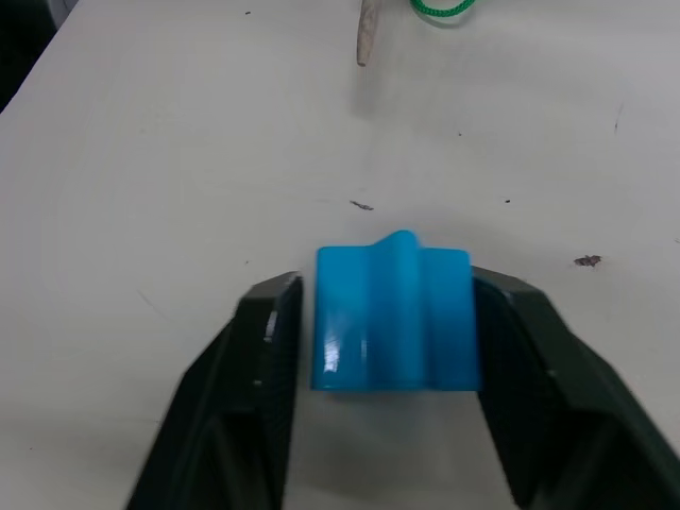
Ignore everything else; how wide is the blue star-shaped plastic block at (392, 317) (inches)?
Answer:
Around 1.3 in.
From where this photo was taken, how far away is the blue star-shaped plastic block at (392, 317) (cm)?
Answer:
Around 7.9 cm.
